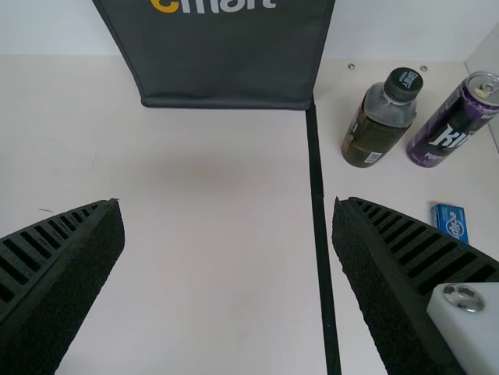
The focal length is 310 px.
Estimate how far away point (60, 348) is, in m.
0.07
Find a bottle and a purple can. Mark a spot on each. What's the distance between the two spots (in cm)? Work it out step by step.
Bottle: pixel (385, 115), depth: about 38.3 cm
Purple can: pixel (470, 107), depth: about 37.4 cm
Offset in the image plane: about 10.3 cm
Depth offset = 38.3 - 37.4 = 0.9 cm
Total distance = sqrt(offset in the image plane^2 + depth offset^2) = sqrt(10.3^2 + 0.9^2) = 10.3 cm
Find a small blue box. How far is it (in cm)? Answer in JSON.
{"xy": [447, 218], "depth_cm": 43.9}
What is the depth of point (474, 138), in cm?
52.2
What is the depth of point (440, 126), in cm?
42.1
